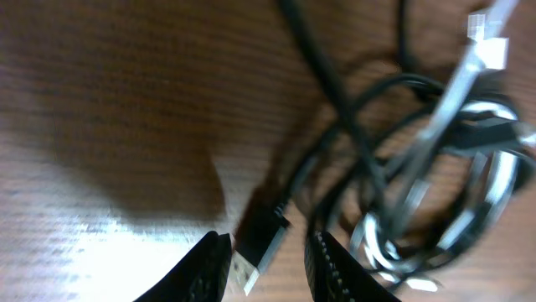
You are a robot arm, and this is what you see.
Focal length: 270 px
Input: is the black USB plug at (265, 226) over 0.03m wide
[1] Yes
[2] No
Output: 2
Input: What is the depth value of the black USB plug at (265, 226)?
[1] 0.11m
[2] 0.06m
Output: 1
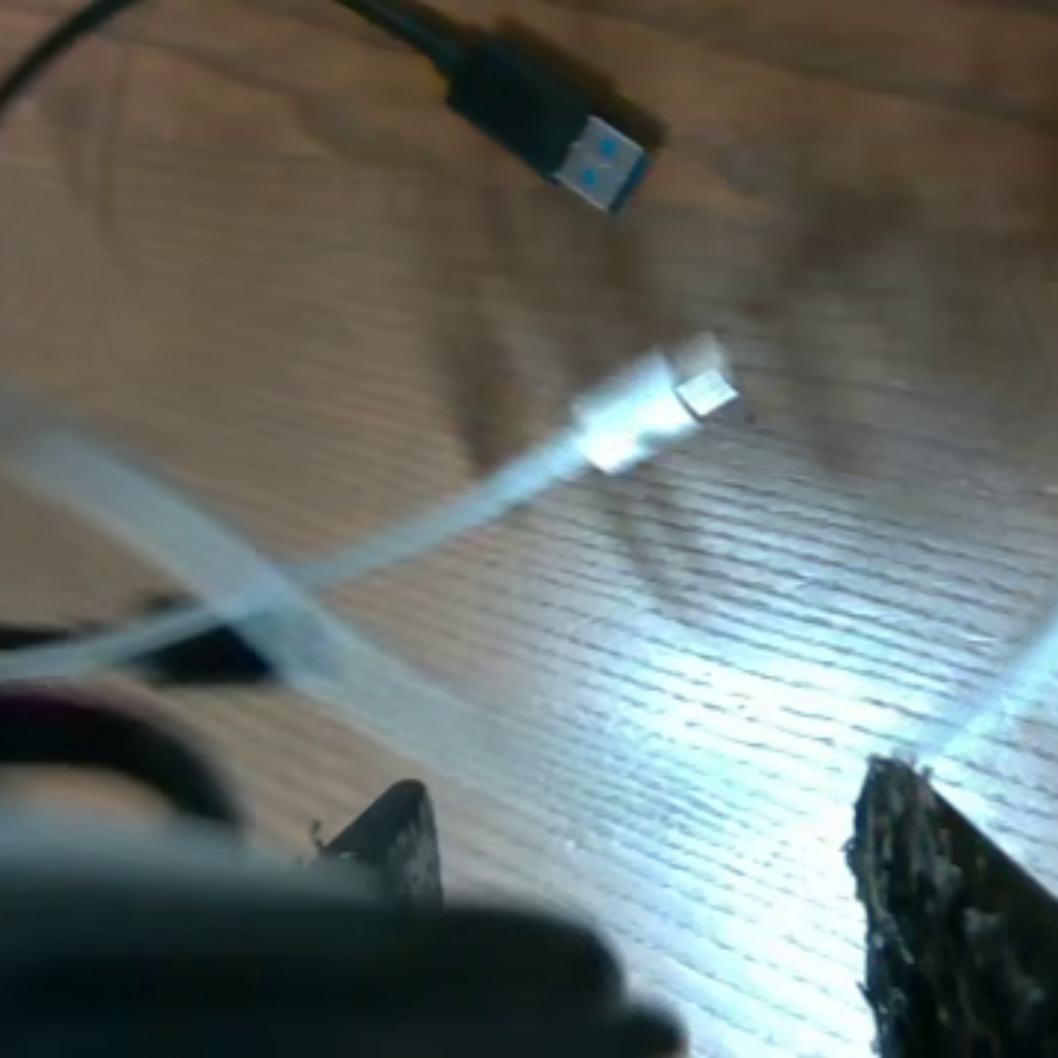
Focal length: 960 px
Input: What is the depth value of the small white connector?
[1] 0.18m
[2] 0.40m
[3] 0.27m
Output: 1
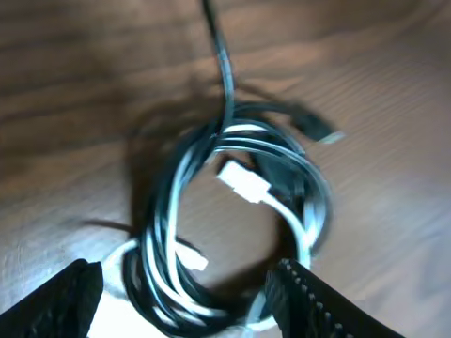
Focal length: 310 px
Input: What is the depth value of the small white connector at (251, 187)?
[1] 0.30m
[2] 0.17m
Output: 2
